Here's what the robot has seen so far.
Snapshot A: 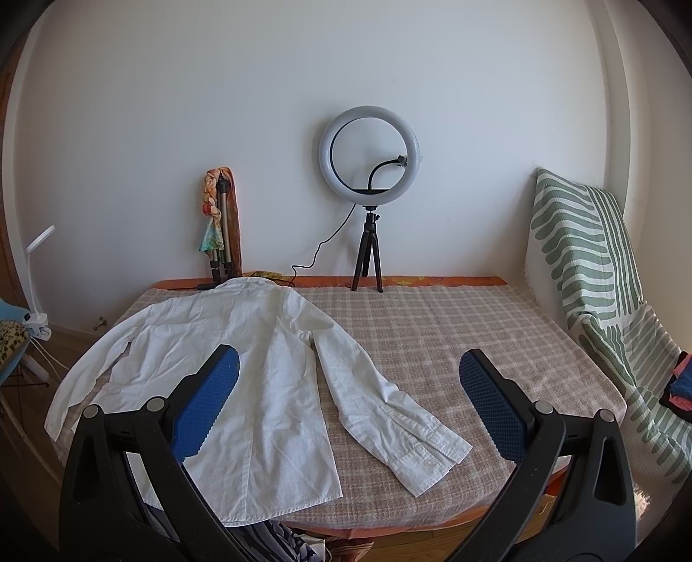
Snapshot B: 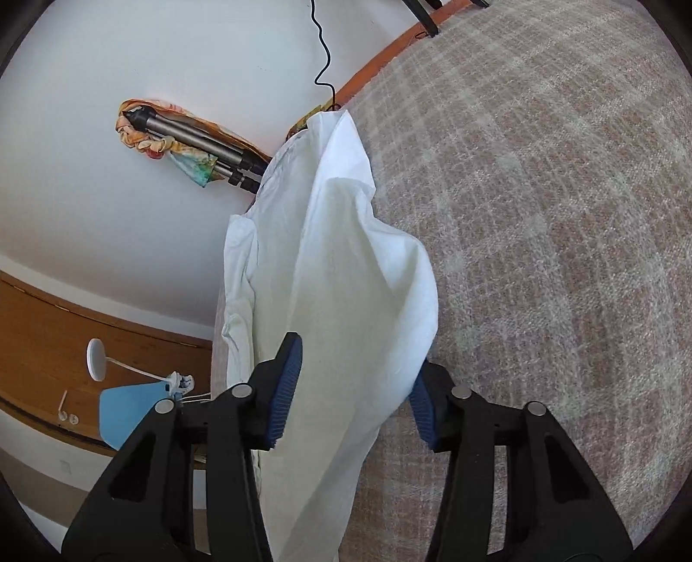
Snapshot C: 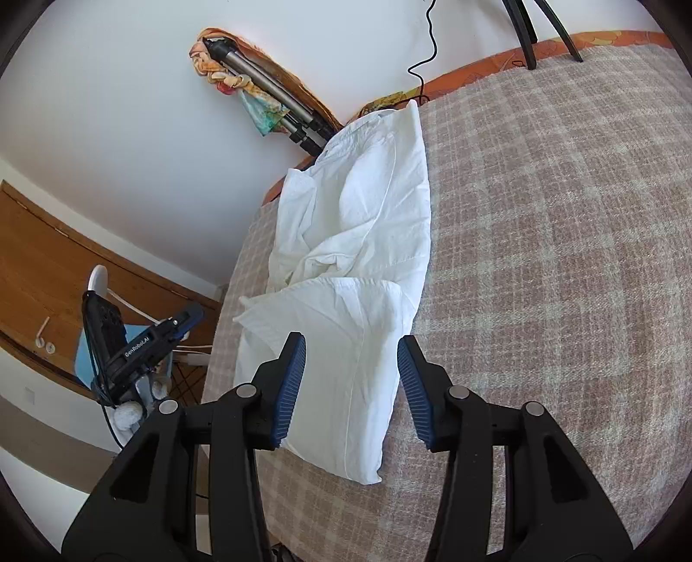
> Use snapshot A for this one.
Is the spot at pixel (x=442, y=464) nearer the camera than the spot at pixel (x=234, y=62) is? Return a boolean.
true
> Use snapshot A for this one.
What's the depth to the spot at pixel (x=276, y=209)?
69.6 centimetres
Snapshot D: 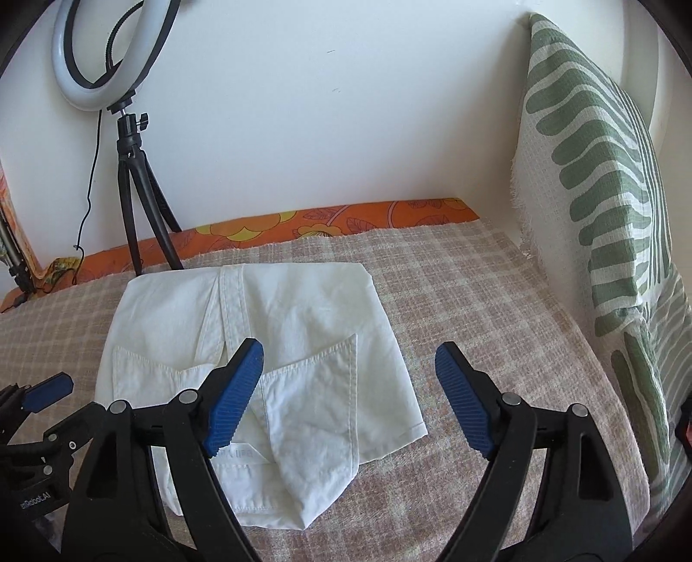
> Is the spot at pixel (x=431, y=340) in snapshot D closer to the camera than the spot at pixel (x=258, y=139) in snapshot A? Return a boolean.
true
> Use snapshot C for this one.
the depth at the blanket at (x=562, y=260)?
12.9 centimetres
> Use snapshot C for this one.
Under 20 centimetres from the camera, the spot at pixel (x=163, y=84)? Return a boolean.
false
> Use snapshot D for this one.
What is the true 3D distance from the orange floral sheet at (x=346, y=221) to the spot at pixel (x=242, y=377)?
30.1 centimetres
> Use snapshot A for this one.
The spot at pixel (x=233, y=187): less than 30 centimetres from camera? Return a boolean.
false
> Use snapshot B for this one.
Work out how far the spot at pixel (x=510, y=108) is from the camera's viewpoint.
11.2 centimetres
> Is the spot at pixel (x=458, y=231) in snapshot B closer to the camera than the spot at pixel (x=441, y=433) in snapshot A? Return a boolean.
true
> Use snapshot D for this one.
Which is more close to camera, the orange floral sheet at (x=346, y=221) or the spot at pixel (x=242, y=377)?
the spot at pixel (x=242, y=377)
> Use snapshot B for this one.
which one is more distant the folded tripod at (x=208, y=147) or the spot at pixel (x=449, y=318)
the folded tripod at (x=208, y=147)
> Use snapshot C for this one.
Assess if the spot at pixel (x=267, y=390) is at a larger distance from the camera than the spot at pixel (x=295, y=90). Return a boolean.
false
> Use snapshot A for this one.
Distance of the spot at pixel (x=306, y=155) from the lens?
64.0 centimetres
